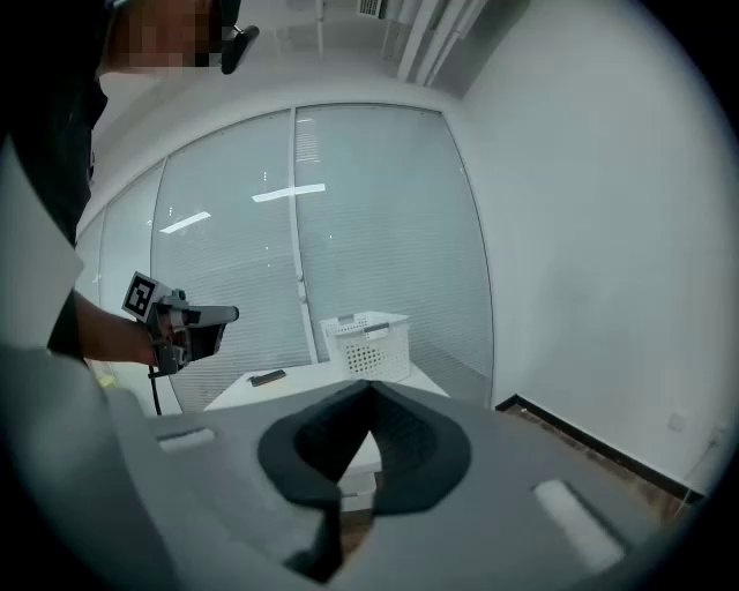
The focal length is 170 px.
Tell me how far into the scene the spot at (228, 349) sits, measured from the camera. (Unit: centimeters)

77.5

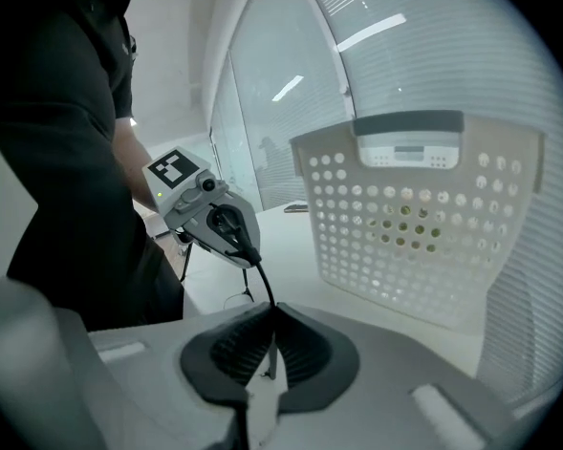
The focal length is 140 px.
Tell me how far into the scene the spot at (248, 125) sits, measured from the camera. (Unit: centimeters)

115.9

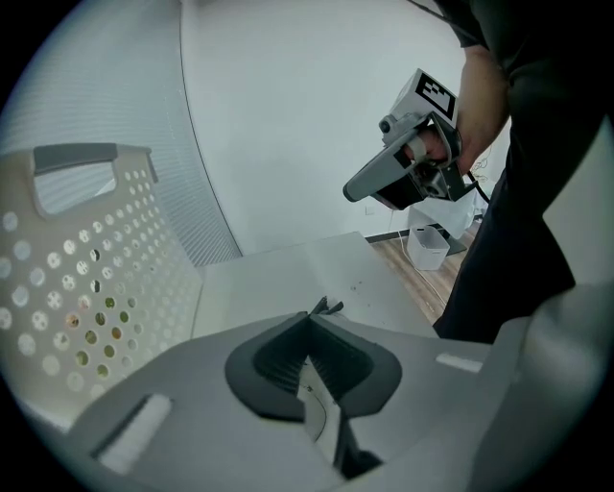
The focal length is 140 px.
Tell me how far into the scene the spot at (200, 226) sits, measured from the camera. (Unit: centimeters)

65.9

